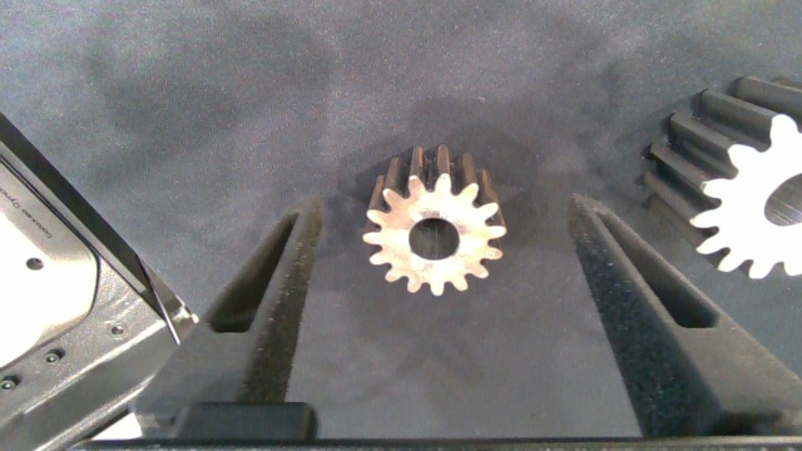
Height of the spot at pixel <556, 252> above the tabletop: 0.0 in.
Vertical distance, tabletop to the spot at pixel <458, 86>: 0.0 in.
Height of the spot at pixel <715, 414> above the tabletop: 3.3 in.
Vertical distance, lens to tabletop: 5.0 in.
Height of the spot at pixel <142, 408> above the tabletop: 3.4 in.
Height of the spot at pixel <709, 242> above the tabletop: 1.2 in.
